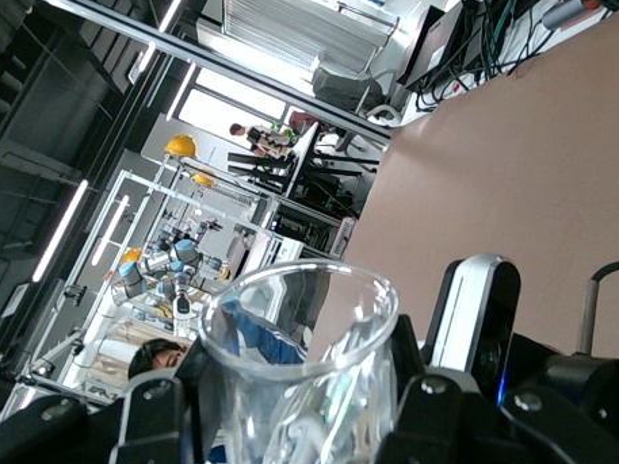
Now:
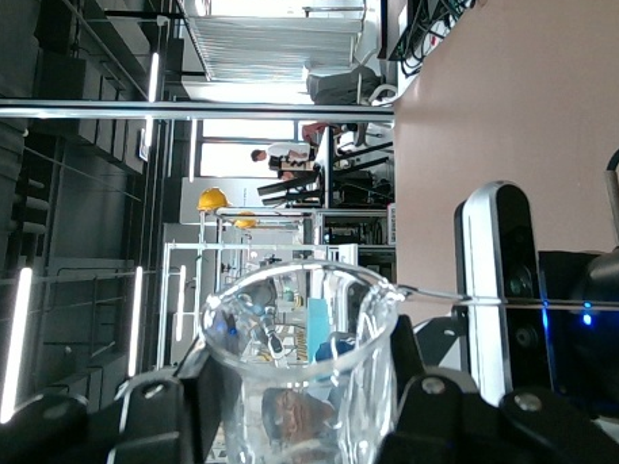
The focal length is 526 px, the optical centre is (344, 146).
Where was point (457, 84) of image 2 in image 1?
[464, 138]
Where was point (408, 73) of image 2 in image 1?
[420, 108]
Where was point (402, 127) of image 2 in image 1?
[394, 155]
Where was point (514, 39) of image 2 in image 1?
[536, 121]
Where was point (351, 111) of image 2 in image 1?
[346, 118]
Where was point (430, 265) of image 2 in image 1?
hidden
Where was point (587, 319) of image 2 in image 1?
hidden
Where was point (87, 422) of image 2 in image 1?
on the gripper
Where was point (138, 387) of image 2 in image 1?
on the gripper
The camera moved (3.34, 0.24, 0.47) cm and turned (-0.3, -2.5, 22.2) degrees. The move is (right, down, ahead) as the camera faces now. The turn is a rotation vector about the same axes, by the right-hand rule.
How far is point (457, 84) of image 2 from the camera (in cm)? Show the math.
Same point in image 1: (464, 138)
Lens distortion: small
With the camera's turn undone = (464, 138) rotated by (0.3, 2.5, -22.2) degrees = (475, 86)
Shift in x = 475 - 457 = 18 px
Pixels from centre = 475 - 344 = 131 px
Depth = (focal length * move right - pixels from centre * move ahead) / shift = (526 * 3.34 - 131 * 0.47) / 18 = (1756.84 - 61.57) / 18 = 1695.27 / 18 = 94.2 cm
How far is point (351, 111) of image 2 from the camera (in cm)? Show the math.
Same point in image 1: (346, 118)
Lens distortion: small
With the camera's turn undone = (346, 118) rotated by (0.3, 2.5, -22.2) degrees = (357, 112)
Shift in x = 357 - 351 = 6 px, too small to triangulate
Estimated depth ~ 149.8 cm
